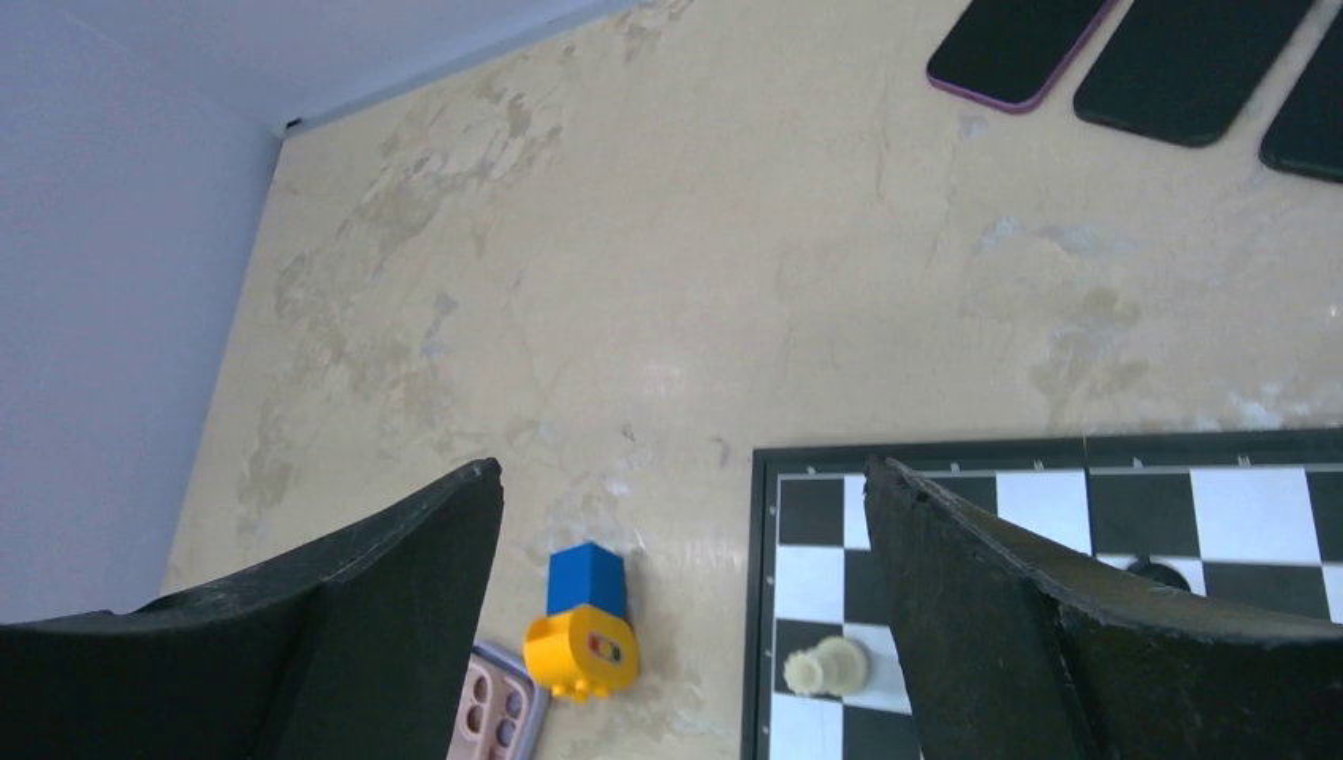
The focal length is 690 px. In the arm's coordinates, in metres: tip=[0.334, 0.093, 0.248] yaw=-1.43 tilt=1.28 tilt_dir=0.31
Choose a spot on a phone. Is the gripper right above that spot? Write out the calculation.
Phone: at (1014, 40)
Spot straight below the gripper: (922, 610)
Error right in the picture ≈ 0.100 m
Error up in the picture ≈ 0.295 m
Picture right, in the arm's axes = (cos(yaw), sin(yaw)) = (cos(-1.43), sin(-1.43)) = (0.140, -0.990)
Picture up, in the arm's axes = (-sin(yaw), cos(yaw)) = (0.990, 0.140)
Move = error right × picture right + error up × picture up = 0.100 × (0.140, -0.990) + 0.295 × (0.990, 0.140) = (0.306, -0.058) m
New position = tip + move = (0.334, 0.093) + (0.306, -0.058) = (0.640, 0.035) m
Length of the move = √(0.306² + (-0.058)²) = 0.311 m
Lined up (within 0.02 m)? 0.311 ≥ 0.02, so no
